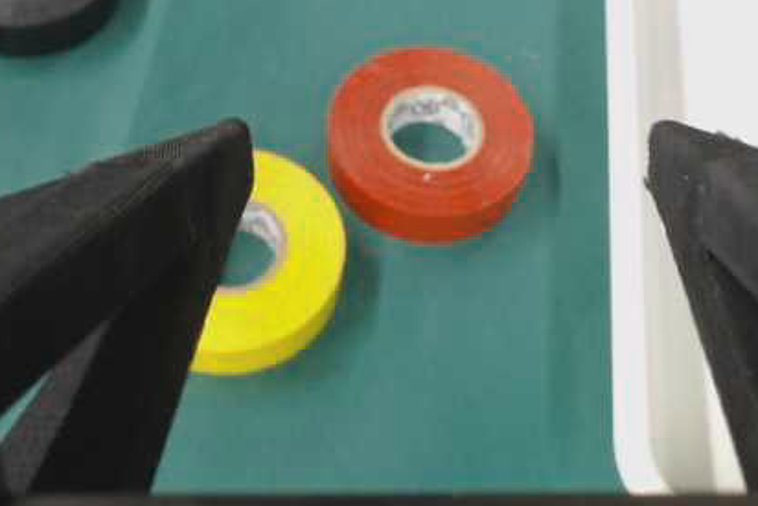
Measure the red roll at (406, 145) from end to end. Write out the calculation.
Real size ≈ 7.1 cm
Opposite edges: (328, 145), (532, 145)
Size in the image = 532 − 328 = 204 px
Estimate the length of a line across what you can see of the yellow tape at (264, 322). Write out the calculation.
Real size ≈ 6.7 cm
Opposite edges: (253, 370), (311, 175)
Size in the image = √((311 − 253)² + (370 − 175)²) = 203 px
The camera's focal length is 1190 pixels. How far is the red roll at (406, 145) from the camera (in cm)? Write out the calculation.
Depth = focal length × real size / size in the image = 1190 × 7.1 / 204 = 41.4 cm
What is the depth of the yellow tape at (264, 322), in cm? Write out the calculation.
Depth = focal length × real size / size in the image = 1190 × 6.7 / 203 = 39.3 cm
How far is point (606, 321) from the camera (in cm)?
39.9
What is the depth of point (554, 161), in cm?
43.4
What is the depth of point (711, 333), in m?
0.133
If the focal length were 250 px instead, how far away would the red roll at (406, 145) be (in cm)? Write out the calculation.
Depth = focal length × real size / size in the image = 250 × 7.1 / 204 = 8.7 cm
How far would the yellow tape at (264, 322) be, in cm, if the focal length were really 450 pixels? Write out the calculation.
Depth = focal length × real size / size in the image = 450 × 6.7 / 203 = 14.9 cm
